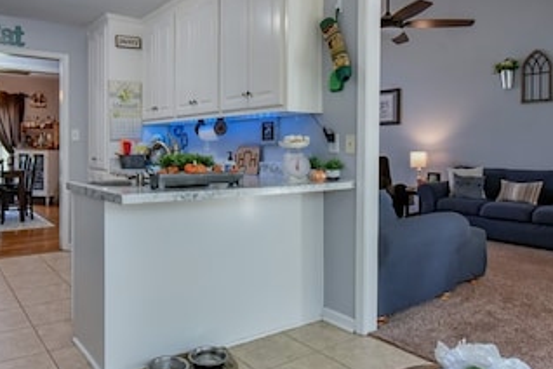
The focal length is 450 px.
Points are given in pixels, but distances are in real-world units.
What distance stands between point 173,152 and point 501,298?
272cm

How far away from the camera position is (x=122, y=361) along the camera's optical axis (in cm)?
224

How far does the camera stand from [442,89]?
7.09 m

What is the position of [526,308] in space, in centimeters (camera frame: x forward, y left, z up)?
(347, -173, -86)

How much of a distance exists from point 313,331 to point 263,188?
1035 millimetres

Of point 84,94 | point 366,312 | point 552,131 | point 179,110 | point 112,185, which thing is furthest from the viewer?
point 552,131

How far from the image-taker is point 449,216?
3.70 meters

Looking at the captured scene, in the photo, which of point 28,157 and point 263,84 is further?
point 28,157

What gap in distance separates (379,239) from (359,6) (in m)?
1.49

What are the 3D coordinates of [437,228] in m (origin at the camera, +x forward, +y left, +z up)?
(3.50, -1.15, -0.31)

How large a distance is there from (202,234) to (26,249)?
10.6 ft

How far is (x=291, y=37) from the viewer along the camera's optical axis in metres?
2.89

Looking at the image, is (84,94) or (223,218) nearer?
(223,218)

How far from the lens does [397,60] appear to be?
769 centimetres

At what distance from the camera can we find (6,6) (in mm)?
3872

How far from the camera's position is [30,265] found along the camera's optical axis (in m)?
4.12

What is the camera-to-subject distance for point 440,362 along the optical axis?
108 cm

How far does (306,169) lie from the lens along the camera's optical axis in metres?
2.93

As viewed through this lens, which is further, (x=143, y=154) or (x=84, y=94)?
(x=84, y=94)

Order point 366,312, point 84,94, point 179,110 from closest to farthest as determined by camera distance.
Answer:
point 366,312 < point 179,110 < point 84,94

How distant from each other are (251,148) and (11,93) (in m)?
7.14

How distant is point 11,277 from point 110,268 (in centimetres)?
222

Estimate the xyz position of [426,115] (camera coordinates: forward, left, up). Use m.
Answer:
(7.34, -2.30, 1.11)
